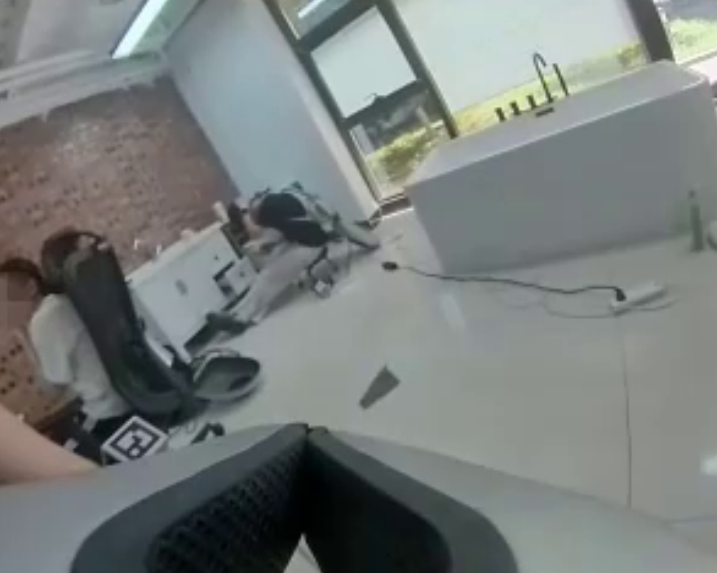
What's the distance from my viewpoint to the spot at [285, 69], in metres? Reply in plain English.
I'd say 5.21 m.
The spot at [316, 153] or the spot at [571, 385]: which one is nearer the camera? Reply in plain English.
The spot at [571, 385] is nearer the lens.
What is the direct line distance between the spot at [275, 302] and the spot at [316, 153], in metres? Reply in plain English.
About 2.61 m apart.
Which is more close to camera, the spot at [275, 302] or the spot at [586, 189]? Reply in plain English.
The spot at [586, 189] is closer to the camera.
